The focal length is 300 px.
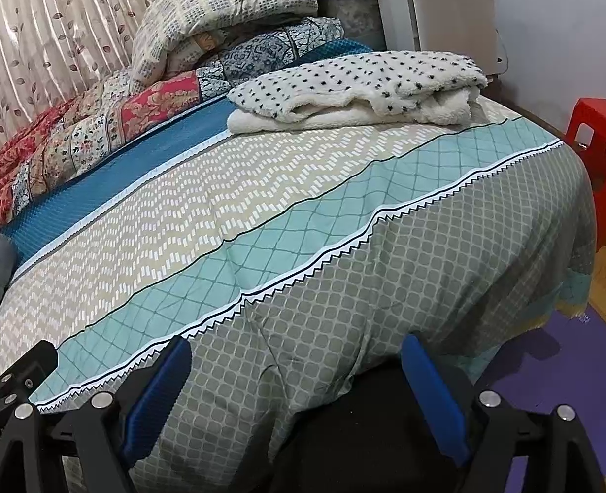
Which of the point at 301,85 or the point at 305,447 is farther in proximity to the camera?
the point at 301,85

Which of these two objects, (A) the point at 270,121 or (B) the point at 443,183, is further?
(A) the point at 270,121

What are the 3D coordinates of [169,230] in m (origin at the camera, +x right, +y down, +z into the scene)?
(-0.183, -0.022, 0.388)

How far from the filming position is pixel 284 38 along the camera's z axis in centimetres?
75.2

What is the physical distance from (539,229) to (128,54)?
5.242 ft

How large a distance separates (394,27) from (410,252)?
0.861 meters

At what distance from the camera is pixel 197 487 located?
204 millimetres

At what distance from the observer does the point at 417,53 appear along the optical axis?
40.7 centimetres

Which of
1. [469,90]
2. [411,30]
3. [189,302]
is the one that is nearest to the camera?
[189,302]

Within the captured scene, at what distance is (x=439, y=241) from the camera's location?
0.829 feet

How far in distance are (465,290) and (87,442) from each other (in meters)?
0.274

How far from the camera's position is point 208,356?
9.52 inches

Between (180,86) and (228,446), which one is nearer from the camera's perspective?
(228,446)

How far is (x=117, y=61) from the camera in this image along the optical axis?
3.406 ft

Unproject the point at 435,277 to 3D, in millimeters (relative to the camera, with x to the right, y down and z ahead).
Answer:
(113, 26, 240)

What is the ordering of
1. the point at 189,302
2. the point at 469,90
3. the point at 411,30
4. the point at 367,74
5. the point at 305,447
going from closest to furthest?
1. the point at 305,447
2. the point at 189,302
3. the point at 469,90
4. the point at 367,74
5. the point at 411,30

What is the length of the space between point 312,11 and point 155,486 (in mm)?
1147

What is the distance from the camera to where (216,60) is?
2.507ft

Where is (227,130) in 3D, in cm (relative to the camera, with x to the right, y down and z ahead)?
(-15.1, -23.5, 57.1)

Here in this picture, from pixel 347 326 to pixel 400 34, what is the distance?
0.907 m

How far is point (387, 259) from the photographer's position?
0.255m

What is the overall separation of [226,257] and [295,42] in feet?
2.503

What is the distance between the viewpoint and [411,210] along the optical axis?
0.285 meters
